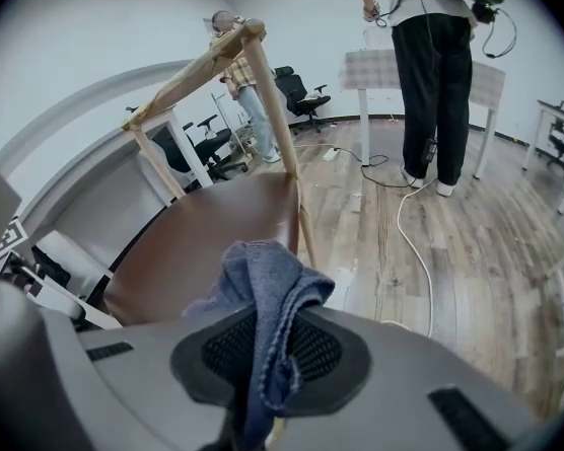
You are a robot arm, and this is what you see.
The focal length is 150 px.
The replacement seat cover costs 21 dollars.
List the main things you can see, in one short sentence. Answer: There is a gripper with a cloth, a wooden chair, office chairs, tables, cables and two people in a room.
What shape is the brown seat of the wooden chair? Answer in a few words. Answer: Roughly square with rounded corners
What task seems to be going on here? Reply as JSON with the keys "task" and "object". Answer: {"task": "holding a cloth near a chair, perhaps to wipe it or put it down", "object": "blue-grey cloth"}
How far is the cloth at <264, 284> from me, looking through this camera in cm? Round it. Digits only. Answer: 9
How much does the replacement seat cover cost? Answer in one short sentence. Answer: The replacement seat cover costs 21 dollars.
